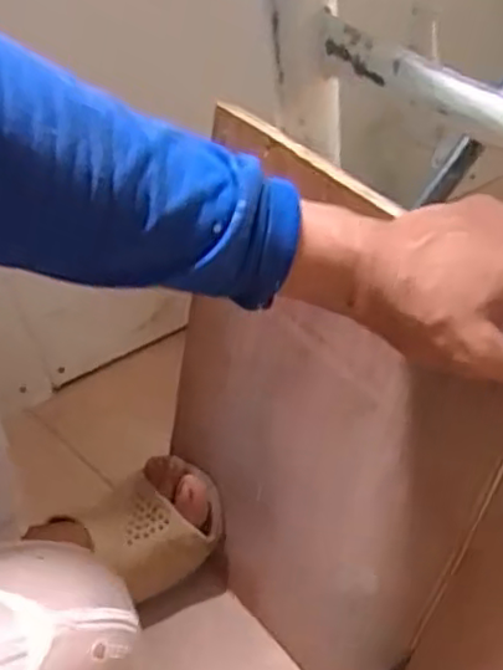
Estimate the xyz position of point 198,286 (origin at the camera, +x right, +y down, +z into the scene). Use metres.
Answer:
(-0.023, -0.019, 0.369)

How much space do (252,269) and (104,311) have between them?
0.54 meters

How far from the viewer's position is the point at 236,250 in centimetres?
34.8

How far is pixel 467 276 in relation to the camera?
0.35 m

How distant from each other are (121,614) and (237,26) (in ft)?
1.51

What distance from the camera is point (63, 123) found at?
33.3 centimetres

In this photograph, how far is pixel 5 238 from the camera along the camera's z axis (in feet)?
1.15

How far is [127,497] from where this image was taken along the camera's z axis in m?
0.65

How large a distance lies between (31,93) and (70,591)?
0.20 metres

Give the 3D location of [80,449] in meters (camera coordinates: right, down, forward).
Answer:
(-0.190, 0.134, 0.848)

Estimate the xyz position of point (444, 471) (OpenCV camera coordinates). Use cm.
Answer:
(11.9, 8.4, 43.5)

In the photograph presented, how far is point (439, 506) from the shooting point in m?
0.44

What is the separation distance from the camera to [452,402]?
16.70 inches

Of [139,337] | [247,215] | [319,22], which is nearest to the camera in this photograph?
[247,215]

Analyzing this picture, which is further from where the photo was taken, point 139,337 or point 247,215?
point 139,337

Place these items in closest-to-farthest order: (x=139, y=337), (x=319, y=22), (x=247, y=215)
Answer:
(x=247, y=215) < (x=319, y=22) < (x=139, y=337)

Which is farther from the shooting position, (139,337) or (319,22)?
(139,337)

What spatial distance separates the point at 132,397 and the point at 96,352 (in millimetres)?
61

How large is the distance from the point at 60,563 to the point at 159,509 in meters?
0.29

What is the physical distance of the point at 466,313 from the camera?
349 millimetres

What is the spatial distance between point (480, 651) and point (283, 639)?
21.9cm

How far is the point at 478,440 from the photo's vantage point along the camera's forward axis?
41.3 centimetres
